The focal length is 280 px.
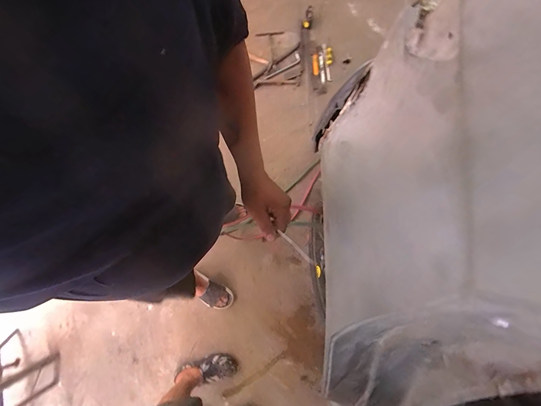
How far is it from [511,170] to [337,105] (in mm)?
905

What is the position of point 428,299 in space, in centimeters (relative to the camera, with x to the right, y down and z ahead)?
(24.1, 14.7, 42.4)

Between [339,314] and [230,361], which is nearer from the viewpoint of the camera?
[339,314]

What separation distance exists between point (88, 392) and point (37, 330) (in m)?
0.399

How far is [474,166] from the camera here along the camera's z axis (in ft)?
1.199

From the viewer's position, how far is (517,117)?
32.4 centimetres

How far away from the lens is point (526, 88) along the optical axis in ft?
1.048

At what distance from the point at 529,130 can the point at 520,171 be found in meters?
0.046

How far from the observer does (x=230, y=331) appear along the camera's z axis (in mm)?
1337

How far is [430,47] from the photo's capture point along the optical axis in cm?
47.5

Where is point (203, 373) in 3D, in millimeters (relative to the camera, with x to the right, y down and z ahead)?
(-296, 748, 1219)

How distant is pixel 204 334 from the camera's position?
52.42 inches

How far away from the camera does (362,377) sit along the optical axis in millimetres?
644

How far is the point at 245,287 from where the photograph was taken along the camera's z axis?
4.602 feet

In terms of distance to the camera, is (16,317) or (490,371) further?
(16,317)

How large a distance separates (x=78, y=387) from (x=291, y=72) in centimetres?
192.3

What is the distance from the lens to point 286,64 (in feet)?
5.321

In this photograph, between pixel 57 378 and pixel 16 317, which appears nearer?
pixel 57 378

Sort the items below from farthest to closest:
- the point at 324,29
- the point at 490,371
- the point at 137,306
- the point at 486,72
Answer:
1. the point at 324,29
2. the point at 137,306
3. the point at 490,371
4. the point at 486,72

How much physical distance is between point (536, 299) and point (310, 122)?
1.429 m

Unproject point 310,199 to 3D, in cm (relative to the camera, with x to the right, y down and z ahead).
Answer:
(16.8, -1.6, 115.6)

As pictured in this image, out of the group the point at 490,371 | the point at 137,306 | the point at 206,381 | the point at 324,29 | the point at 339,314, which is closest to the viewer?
the point at 490,371

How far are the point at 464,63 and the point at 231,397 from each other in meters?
1.486
